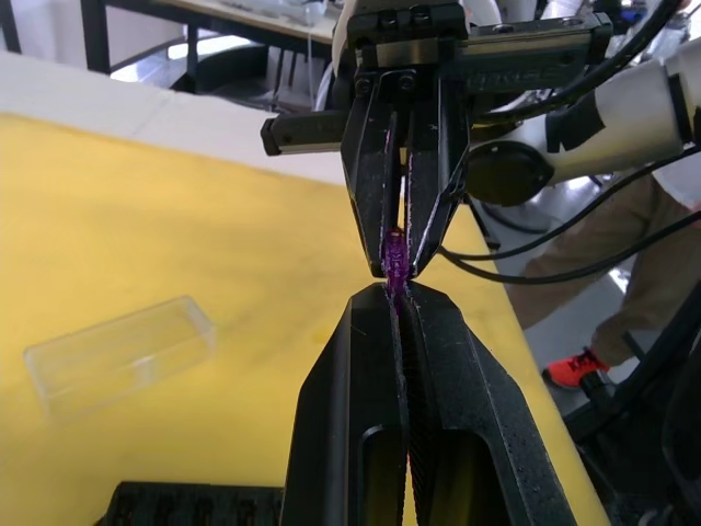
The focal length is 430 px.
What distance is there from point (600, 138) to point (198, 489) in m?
0.298

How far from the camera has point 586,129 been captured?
26.9 centimetres

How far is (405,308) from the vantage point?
0.082 meters

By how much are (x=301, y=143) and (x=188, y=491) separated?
0.529 ft

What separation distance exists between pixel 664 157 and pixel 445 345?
11.21 inches

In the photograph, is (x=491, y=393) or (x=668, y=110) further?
(x=668, y=110)

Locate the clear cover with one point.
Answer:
(118, 352)

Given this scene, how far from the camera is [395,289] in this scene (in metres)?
0.094

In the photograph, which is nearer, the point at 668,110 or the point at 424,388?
the point at 424,388

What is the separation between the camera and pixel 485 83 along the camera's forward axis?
14.3 cm

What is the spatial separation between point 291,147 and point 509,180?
6.31 inches

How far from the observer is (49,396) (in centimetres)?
22.0

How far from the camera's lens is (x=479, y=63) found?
0.139m

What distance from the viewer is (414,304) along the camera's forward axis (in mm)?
81

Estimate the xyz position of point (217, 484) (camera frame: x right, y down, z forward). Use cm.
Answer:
(-6.5, 11.0, 20.9)

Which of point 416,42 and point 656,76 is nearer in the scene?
point 416,42

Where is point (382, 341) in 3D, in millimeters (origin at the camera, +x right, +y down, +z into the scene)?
(5, 13, 70)

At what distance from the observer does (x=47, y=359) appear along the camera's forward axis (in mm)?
234
